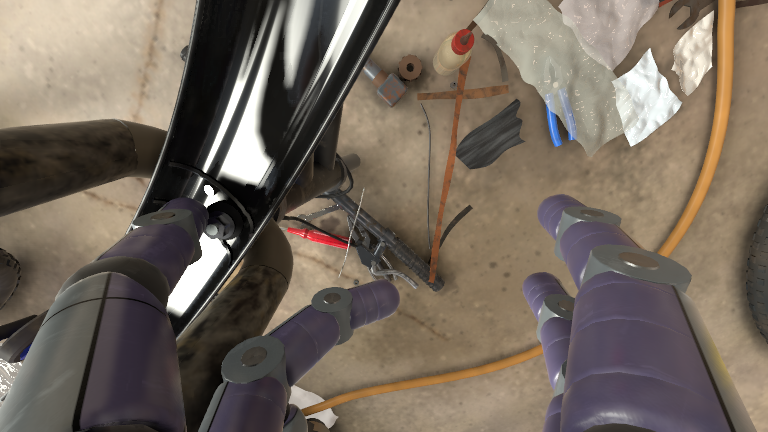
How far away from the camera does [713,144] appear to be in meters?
0.456

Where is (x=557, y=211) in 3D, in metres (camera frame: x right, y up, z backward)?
(0.077, 0.002, -0.127)

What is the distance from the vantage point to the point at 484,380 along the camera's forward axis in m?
0.597

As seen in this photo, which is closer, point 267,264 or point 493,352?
point 267,264

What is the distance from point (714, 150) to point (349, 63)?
64.6 cm

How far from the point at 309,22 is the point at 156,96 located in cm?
48.9

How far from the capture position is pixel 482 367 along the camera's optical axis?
1.888 ft

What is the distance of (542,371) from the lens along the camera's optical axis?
591 millimetres

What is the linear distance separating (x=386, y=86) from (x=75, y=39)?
0.461m

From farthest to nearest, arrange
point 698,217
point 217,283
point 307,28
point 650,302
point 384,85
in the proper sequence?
point 698,217 > point 384,85 > point 217,283 > point 307,28 > point 650,302

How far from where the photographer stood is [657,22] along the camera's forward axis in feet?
1.373

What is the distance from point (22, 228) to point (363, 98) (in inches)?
25.00

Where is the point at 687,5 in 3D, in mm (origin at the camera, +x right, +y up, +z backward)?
(431, 299, -410)

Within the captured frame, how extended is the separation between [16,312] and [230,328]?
2.551ft

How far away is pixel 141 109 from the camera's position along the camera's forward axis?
1.477 feet

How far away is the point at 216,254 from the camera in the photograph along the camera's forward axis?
16.6 centimetres

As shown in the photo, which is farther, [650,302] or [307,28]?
[307,28]

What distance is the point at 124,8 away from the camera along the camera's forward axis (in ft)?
1.354

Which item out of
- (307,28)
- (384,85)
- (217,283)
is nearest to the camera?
(307,28)

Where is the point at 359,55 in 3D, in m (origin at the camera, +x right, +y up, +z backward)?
(-0.007, 0.048, -0.087)

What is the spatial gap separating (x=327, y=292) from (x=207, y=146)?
0.091 m

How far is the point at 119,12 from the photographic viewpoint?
414mm

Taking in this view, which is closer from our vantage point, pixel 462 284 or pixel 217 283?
pixel 217 283
